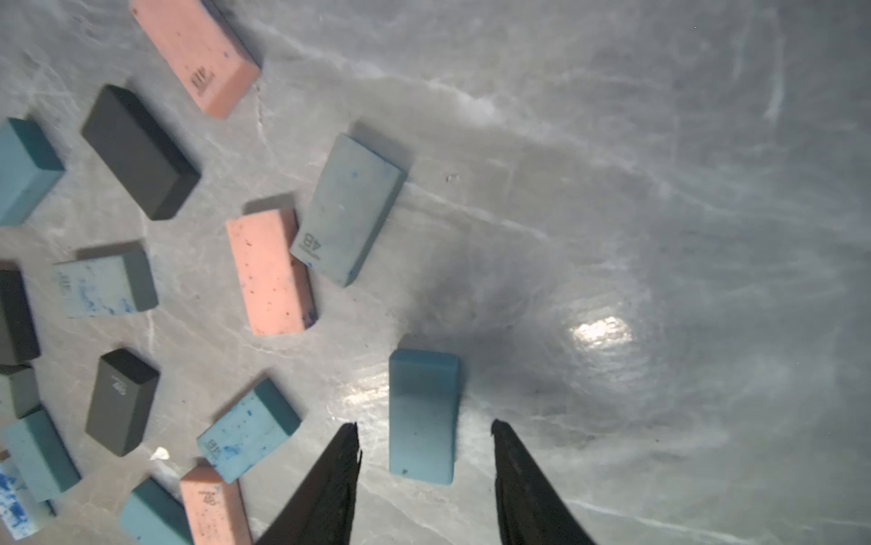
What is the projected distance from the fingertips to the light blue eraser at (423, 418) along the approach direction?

around 0.015 m

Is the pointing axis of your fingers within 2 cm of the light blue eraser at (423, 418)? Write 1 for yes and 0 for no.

1

